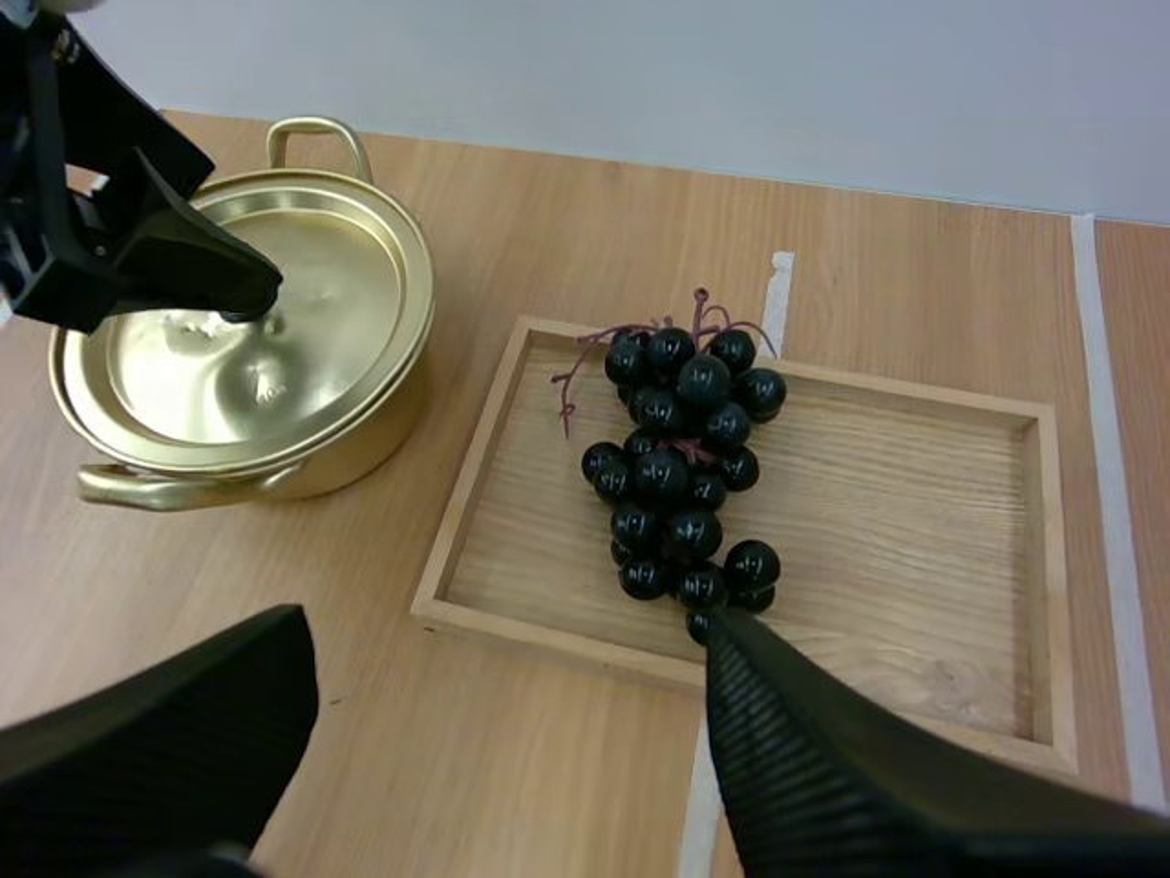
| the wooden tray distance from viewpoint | 313 millimeters |
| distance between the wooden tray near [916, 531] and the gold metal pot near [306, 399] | 269 millimeters |
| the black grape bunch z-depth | 286 millimeters |
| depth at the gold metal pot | 292 millimeters |
